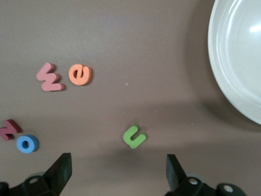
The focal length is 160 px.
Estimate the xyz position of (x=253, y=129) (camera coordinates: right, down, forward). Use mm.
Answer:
(148, 37, 192)

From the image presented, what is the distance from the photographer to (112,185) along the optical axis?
0.723ft

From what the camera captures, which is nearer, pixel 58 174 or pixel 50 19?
pixel 58 174

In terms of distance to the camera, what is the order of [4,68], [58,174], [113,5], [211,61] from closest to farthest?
[58,174], [211,61], [113,5], [4,68]

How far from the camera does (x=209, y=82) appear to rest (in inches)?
7.45

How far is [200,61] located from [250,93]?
65 mm

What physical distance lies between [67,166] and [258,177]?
226 millimetres

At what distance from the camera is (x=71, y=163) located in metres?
0.151

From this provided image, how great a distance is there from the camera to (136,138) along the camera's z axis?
20.3 cm

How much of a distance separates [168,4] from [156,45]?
0.047 m

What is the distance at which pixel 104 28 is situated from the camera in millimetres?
193

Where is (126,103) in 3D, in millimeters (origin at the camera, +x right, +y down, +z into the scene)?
(-5, 8, 203)

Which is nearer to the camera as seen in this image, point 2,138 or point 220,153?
point 220,153

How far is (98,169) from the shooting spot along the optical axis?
0.718 ft

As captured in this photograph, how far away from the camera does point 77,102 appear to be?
208mm

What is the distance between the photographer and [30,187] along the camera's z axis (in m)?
0.099

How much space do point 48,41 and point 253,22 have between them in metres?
0.235
